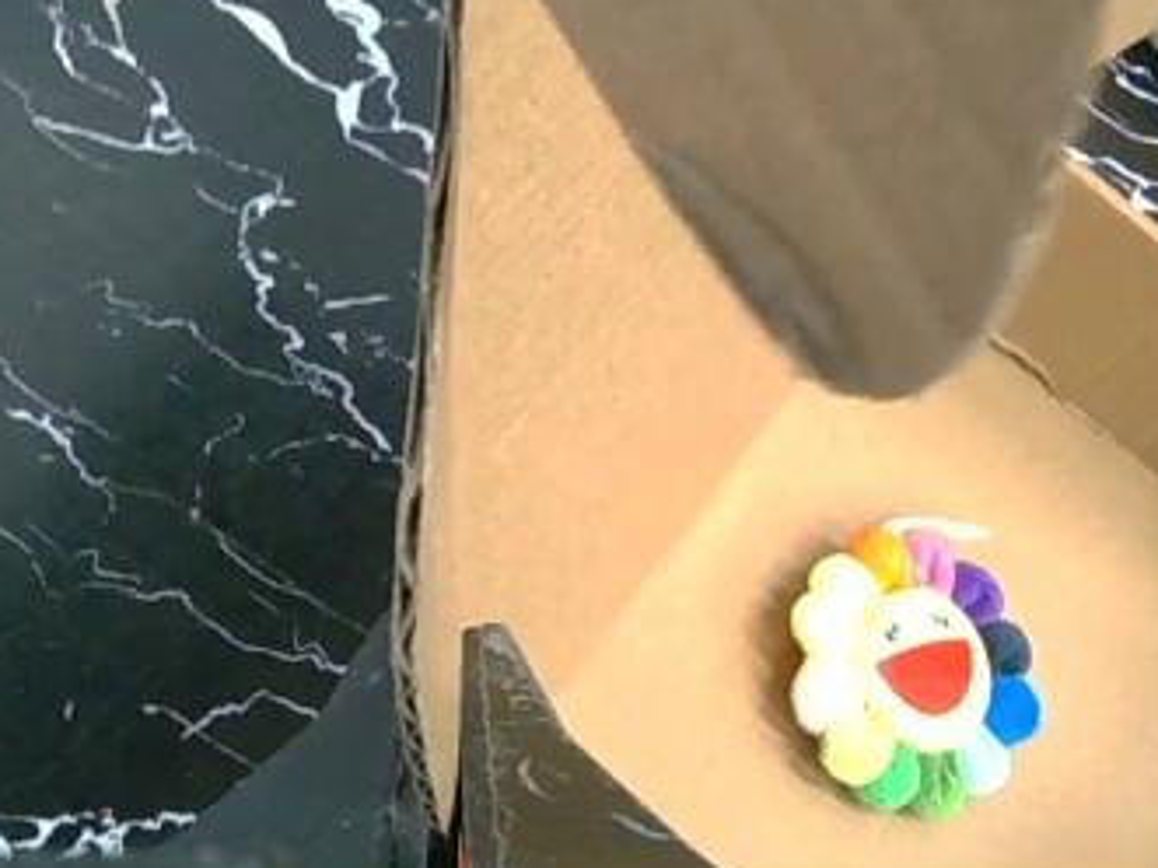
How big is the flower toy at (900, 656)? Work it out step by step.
True span ≈ 6.9 cm
Endpoints: (845, 546), (971, 796)
Span in the image = √((971 - 845)² + (796 - 546)²) = 280 px
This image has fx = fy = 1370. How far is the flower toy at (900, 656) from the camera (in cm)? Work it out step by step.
Distance = focal length × true span / span in the image = 1370 × 6.9 / 280 = 33.8 cm
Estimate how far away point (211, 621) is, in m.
0.316
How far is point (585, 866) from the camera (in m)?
0.082
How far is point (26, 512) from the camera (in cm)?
31.4
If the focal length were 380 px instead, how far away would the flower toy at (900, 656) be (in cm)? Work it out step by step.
Distance = focal length × true span / span in the image = 380 × 6.9 / 280 = 9.4 cm
